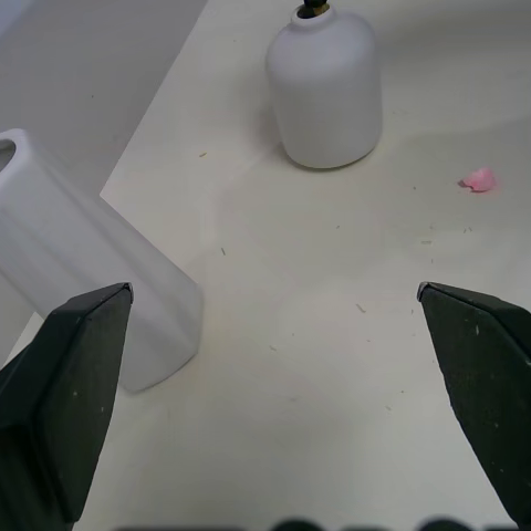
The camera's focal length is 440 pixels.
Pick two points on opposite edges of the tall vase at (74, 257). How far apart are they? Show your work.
True span ≈ 5.7 cm
Edge pixels: (32, 304), (115, 212)
Apparent span = √((115 - 32)² + (304 - 212)²) = 124 px
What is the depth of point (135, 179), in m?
0.378
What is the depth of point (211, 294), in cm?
28.3
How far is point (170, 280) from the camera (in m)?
0.241
